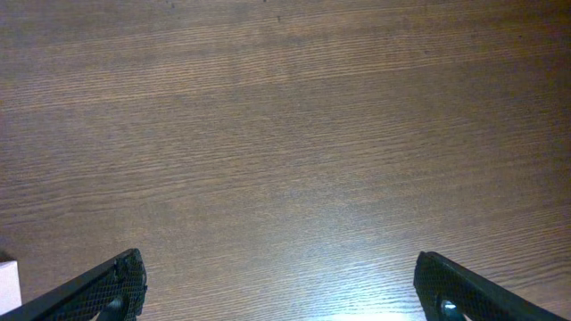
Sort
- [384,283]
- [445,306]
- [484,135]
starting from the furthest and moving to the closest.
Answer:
[484,135] > [384,283] > [445,306]

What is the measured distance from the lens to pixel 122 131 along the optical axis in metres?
0.285

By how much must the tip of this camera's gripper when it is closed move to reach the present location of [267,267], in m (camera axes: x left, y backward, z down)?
(0.016, -0.203, 0.077)

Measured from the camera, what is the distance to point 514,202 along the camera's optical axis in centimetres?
34.5

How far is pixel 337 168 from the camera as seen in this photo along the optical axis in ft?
1.033

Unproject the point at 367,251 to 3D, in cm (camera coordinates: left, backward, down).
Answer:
(-9.2, -31.4, 10.1)

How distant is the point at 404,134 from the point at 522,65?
185mm

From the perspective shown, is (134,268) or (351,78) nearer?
(134,268)

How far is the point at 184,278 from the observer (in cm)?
28.6

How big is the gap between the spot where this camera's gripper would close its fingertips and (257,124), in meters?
0.223

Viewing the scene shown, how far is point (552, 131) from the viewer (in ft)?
1.177

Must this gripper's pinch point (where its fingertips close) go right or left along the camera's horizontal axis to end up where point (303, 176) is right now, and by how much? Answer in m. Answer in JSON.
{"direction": "right", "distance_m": 0.022}

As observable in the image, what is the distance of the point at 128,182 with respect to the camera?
28.3cm

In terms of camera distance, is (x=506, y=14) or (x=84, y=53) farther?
(x=506, y=14)

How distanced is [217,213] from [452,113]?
0.292 m

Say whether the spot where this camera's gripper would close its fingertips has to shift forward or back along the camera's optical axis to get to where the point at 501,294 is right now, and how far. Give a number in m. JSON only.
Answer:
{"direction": "back", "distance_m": 0.031}

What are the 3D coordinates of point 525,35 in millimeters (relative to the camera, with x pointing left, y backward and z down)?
(-305, -361, -156)

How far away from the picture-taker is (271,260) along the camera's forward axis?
0.299 meters

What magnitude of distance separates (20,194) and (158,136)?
0.135m

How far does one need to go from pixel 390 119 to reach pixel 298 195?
13.6 centimetres

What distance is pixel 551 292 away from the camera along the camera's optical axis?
0.345 meters

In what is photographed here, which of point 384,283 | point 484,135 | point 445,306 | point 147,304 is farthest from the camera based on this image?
point 484,135

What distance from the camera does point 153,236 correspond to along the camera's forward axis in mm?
284

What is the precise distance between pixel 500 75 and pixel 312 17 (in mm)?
243

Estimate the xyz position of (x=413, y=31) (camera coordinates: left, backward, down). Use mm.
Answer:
(-154, -338, -150)

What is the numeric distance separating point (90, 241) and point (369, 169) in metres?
0.292

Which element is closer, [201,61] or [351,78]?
[201,61]
